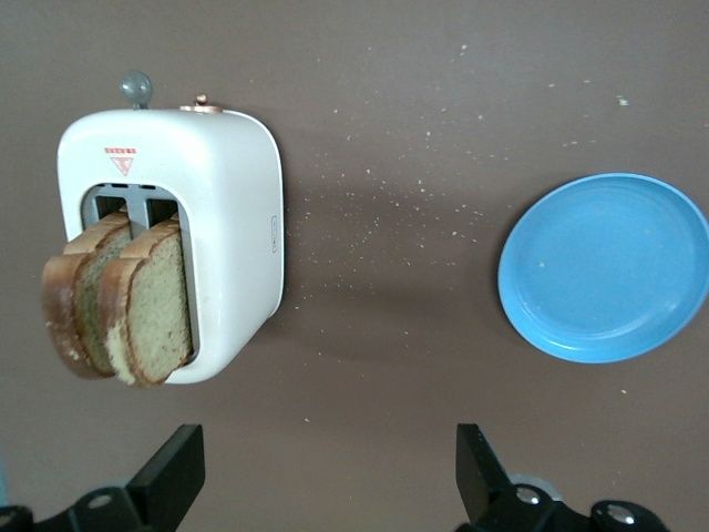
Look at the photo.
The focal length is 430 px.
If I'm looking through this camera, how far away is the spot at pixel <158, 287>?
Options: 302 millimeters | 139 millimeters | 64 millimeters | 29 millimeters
302 millimeters

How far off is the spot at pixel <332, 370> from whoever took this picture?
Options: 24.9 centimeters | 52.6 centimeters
52.6 centimeters

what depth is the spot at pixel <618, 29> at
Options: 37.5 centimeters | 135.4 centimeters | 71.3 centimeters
37.5 centimeters

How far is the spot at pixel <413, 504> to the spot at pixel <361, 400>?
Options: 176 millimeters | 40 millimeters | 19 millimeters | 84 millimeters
176 millimeters

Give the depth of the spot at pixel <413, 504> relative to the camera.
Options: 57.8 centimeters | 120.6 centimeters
57.8 centimeters

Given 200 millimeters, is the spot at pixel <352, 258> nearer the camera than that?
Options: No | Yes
No

